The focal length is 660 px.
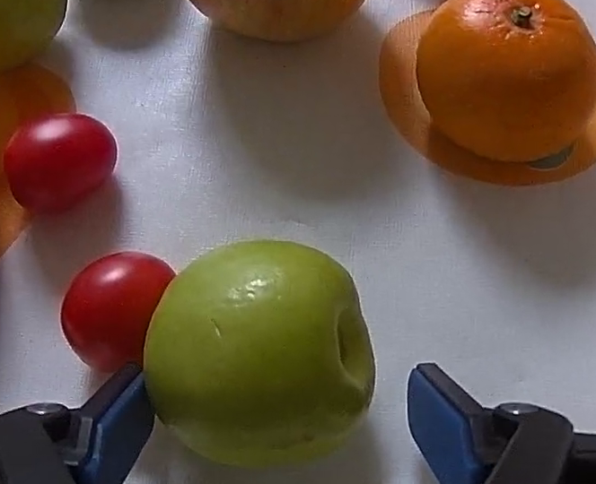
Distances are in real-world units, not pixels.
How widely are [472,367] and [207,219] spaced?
8.9 centimetres

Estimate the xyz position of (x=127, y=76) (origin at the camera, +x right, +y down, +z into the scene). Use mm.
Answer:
(-60, -59, 228)

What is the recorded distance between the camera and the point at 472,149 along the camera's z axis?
0.200 m

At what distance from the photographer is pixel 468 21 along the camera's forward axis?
185 mm

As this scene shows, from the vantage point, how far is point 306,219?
0.659 ft

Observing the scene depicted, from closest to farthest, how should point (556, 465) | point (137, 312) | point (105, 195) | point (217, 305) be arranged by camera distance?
point (556, 465) < point (217, 305) < point (137, 312) < point (105, 195)

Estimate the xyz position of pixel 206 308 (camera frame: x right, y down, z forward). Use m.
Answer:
(-0.019, 0.014, 0.138)

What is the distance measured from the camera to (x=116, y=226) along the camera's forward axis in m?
0.201

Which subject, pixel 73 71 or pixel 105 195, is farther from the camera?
pixel 73 71

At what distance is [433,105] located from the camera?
0.199 m

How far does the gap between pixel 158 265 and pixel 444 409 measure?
8.8 centimetres

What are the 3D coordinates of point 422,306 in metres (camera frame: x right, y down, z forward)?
(0.035, 0.018, 0.187)

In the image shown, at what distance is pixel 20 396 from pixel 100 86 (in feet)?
0.367

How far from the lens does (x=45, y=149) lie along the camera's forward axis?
188mm

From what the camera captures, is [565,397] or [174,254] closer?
[565,397]

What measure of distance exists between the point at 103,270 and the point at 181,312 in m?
0.037

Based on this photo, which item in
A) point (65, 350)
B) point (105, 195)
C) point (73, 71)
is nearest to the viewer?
point (65, 350)

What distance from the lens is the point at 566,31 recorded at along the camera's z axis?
0.178m

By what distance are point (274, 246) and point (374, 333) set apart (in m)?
0.050

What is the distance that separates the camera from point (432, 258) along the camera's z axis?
0.636 ft

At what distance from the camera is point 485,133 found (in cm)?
19.0

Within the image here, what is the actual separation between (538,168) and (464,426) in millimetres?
127

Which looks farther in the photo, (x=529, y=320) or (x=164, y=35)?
(x=164, y=35)
